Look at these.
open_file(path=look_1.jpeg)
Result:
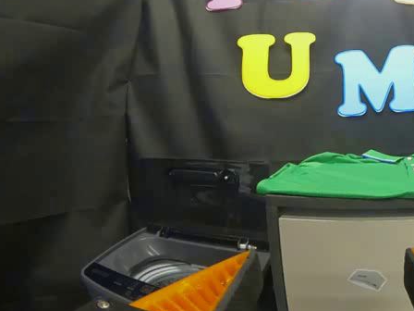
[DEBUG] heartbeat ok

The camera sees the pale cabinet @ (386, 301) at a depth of 34.7 centimetres.
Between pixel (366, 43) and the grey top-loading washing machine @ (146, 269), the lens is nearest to the grey top-loading washing machine @ (146, 269).
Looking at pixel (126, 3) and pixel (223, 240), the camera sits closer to pixel (223, 240).
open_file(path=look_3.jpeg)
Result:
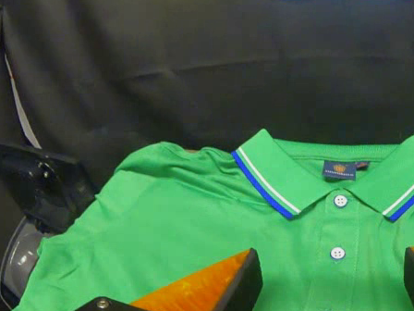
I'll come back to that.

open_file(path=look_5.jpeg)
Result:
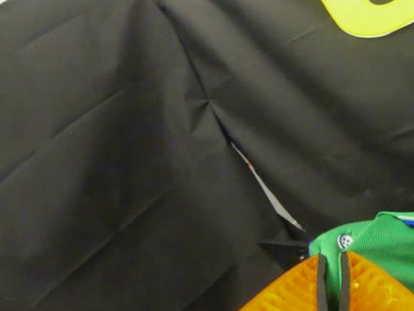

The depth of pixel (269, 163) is 95.7 centimetres.
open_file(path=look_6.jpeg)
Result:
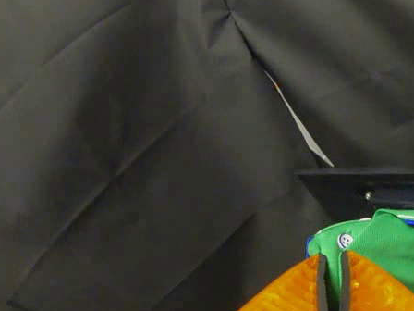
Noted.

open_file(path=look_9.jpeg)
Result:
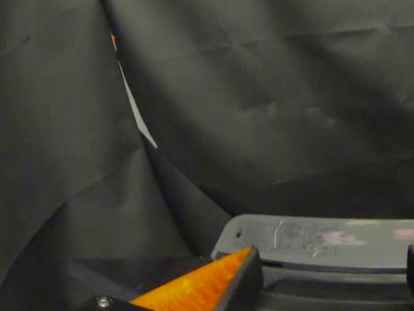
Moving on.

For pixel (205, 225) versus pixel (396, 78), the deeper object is pixel (205, 225).
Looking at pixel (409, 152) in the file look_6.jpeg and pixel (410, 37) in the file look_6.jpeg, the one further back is pixel (409, 152) in the file look_6.jpeg.
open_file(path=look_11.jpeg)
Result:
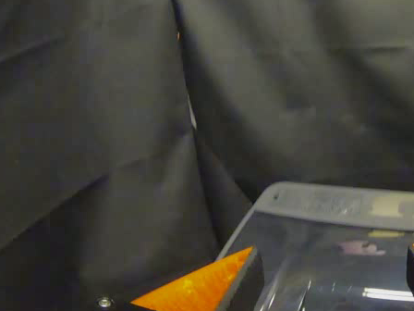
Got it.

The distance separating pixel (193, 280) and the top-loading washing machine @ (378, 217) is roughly 29.9 centimetres.
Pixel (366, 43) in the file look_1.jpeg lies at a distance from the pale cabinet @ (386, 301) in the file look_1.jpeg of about 111.4 centimetres.
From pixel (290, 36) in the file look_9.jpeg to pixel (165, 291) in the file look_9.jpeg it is 58.6 centimetres.
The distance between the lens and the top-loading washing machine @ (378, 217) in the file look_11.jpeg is 33.1 centimetres.
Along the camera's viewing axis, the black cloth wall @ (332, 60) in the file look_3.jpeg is 66.9 centimetres out.
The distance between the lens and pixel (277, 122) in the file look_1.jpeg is 118.0 centimetres.
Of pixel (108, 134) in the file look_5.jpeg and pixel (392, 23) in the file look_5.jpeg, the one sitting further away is pixel (108, 134) in the file look_5.jpeg.
